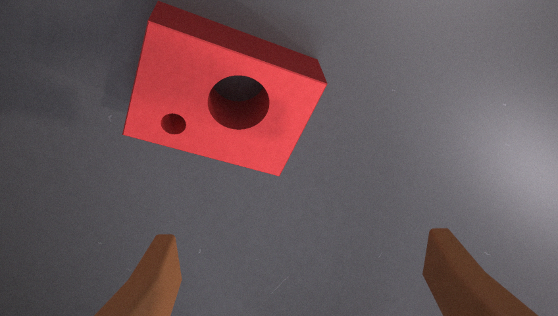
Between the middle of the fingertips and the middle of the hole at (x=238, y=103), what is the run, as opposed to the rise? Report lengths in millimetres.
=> 20
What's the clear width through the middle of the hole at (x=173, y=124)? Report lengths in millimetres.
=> 10
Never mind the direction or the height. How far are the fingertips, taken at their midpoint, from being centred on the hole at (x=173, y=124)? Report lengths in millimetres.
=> 43
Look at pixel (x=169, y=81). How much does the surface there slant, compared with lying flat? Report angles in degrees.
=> 0
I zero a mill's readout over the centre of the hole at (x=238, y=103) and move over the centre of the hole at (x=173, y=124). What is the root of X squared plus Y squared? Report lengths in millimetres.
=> 28
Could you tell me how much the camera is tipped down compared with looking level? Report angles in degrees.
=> 53
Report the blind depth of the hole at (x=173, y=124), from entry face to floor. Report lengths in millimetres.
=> 13
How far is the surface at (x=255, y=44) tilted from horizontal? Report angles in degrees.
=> 90
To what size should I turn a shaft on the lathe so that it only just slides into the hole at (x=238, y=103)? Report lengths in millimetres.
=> 24
